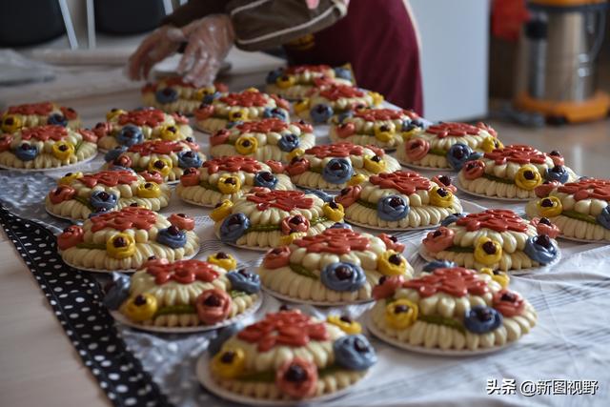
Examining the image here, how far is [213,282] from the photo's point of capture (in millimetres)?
1331

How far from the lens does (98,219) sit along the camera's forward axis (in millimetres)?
1593

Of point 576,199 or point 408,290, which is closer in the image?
point 408,290

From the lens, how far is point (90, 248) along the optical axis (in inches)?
60.9

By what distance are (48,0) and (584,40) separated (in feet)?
9.57

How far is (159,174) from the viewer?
6.27ft

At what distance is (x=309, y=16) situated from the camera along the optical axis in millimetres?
2453

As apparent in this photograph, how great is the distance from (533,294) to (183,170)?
910mm

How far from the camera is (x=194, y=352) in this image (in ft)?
4.04

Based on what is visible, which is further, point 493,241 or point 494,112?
point 494,112

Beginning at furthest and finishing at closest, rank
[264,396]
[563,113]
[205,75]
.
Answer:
[563,113], [205,75], [264,396]

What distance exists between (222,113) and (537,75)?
124 inches

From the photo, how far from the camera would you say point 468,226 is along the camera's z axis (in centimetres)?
150

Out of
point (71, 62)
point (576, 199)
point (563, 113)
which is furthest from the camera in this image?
point (563, 113)

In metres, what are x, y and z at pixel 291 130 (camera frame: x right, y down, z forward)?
(-0.03, -0.17, 2.13)

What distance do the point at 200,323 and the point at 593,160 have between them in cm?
350

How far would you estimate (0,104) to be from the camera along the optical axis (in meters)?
2.71

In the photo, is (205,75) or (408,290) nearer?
(408,290)

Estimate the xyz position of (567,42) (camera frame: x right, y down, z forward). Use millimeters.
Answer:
(1448, -888, 4969)

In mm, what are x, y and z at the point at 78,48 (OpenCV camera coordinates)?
(-912, -626, 3631)

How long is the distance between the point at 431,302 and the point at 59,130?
1.26 m

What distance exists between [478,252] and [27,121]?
138 centimetres

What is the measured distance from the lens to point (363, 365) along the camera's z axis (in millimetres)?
1129
